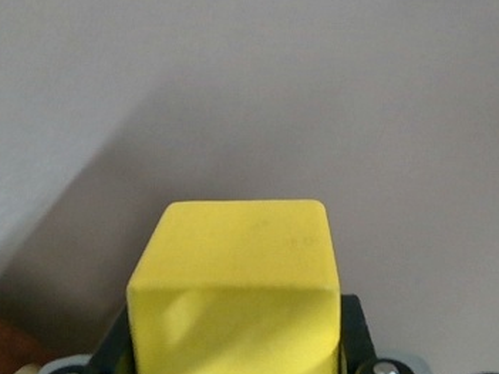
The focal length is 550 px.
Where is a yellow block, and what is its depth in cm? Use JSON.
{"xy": [235, 292], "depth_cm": 12.1}
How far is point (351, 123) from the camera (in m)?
0.43
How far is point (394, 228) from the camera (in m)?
0.46
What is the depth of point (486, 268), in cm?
46.9
